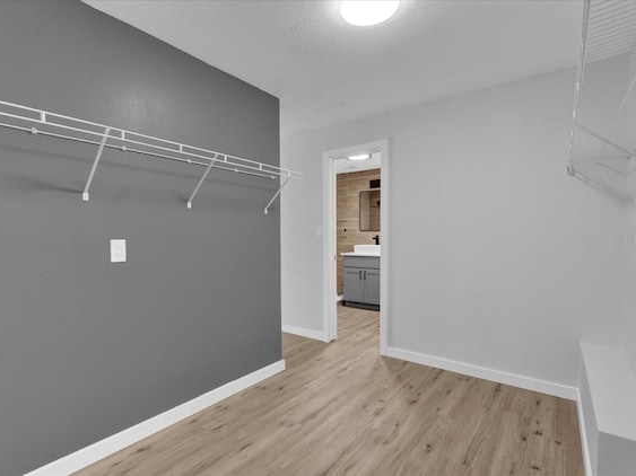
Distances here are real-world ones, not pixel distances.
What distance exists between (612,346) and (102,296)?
10.5 feet

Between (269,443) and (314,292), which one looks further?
(314,292)

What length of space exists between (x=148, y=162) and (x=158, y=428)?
156 centimetres

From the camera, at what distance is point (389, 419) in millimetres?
2315

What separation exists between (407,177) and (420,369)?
66.7 inches

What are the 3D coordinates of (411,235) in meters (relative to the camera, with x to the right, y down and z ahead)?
(0.84, -0.03, 3.32)

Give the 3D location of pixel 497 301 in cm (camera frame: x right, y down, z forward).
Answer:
(141, 50, 291)

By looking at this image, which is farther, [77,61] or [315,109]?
[315,109]

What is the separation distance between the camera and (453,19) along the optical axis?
1991 mm

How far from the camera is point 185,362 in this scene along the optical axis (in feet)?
7.43

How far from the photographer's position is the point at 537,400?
260cm

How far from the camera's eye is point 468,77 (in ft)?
8.91

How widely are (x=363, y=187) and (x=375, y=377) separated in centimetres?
382

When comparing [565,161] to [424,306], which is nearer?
[565,161]

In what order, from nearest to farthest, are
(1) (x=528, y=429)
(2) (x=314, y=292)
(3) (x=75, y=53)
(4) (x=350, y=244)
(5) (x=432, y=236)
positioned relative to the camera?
(3) (x=75, y=53), (1) (x=528, y=429), (5) (x=432, y=236), (2) (x=314, y=292), (4) (x=350, y=244)

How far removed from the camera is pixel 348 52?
2322mm

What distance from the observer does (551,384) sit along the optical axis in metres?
2.69

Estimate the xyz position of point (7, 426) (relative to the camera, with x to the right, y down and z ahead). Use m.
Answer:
(-1.36, 0.82, 1.51)

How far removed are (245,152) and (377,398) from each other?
2.03 meters

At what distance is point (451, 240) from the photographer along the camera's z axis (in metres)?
3.11

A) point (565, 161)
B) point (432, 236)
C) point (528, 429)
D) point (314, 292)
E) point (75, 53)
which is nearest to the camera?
point (75, 53)

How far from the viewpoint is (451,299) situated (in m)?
3.12

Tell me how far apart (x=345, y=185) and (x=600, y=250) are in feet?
13.9
